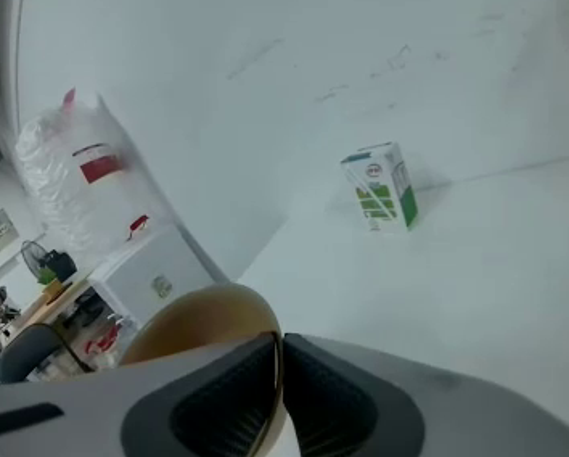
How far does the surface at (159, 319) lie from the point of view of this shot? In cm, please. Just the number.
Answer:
14.4
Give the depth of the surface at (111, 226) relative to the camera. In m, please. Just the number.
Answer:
0.649
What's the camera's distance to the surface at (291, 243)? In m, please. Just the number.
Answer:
0.417
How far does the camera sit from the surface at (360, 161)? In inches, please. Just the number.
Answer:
10.9
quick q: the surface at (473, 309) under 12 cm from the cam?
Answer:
No.
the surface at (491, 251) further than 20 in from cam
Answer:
No.
